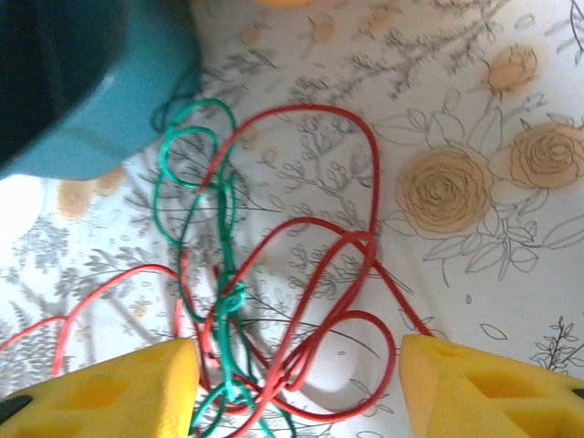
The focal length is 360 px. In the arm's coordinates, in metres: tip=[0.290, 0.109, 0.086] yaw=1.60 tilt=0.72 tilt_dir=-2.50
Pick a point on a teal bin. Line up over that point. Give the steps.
Teal bin: at (116, 82)
Where the gripper would land: (374, 316)
Offset right in the picture ≈ -0.111 m
Offset up in the picture ≈ 0.116 m
Picture right, in the arm's axes = (cos(yaw), sin(yaw)) = (cos(1.60), sin(1.60)) = (-0.029, 1.000)
Picture up, in the arm's axes = (-sin(yaw), cos(yaw)) = (-1.000, -0.029)
Move = offset right × picture right + offset up × picture up = -0.111 × (-0.029, 1.000) + 0.116 × (-1.000, -0.029) = (-0.113, -0.114) m
Goal = tip + move = (0.290, 0.109) + (-0.113, -0.114) = (0.177, -0.005) m
Distance to move = √((-0.113)² + (-0.114)²) = 0.161 m
Lined up before the move (within 0.02 m)? 0.161 ≥ 0.02, so no
